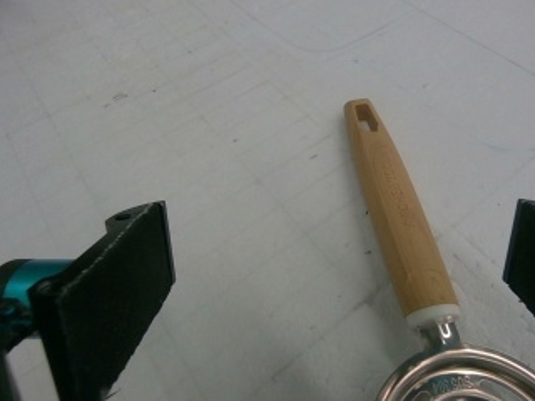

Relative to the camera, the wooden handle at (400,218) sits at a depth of 14.5 cm.
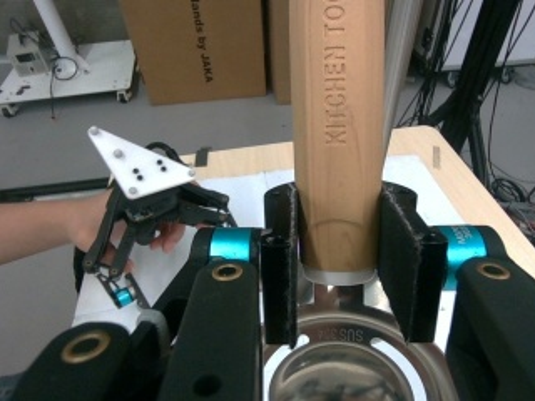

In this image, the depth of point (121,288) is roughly 32.8 cm.
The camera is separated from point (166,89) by 192.9 cm.
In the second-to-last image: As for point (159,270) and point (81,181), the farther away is point (81,181).
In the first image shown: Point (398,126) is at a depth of 19.0 cm.
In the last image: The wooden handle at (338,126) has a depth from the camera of 9.4 cm.
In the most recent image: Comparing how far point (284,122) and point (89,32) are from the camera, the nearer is point (284,122).
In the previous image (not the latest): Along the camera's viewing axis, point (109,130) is 20.8 cm out.
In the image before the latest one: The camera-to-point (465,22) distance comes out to 23.7 cm.
